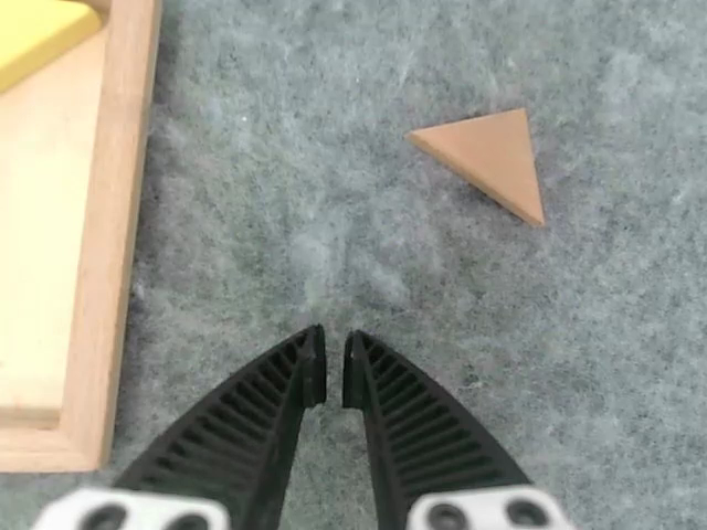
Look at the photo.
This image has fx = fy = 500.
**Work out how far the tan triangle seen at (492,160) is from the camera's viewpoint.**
14.3 cm

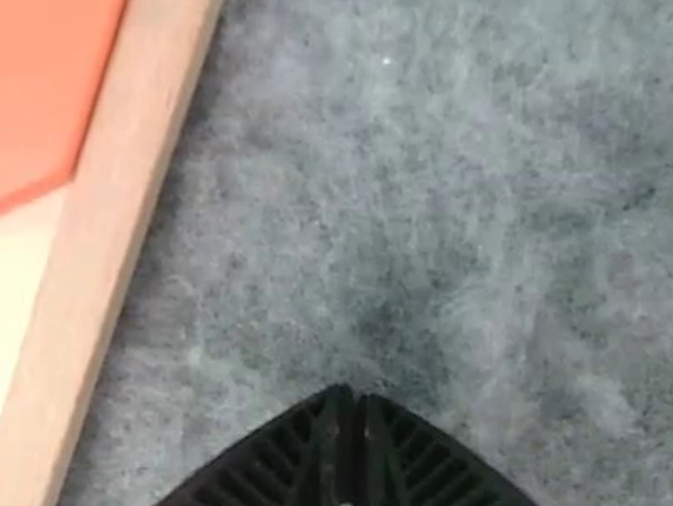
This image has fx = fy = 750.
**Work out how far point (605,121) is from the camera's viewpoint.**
11.5 cm

